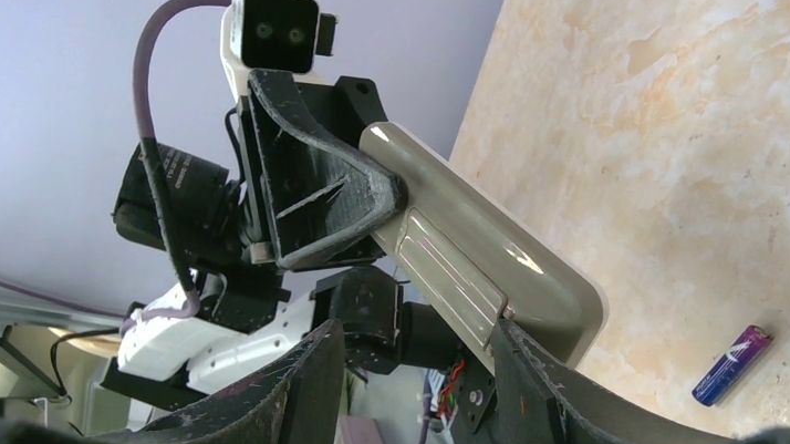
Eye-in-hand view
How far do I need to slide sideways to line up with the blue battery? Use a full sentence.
In the left-right direction, the blue battery is displaced from the claw by 13.9cm right.
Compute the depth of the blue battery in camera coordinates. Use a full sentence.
The distance from the camera to the blue battery comes out to 20.8cm.
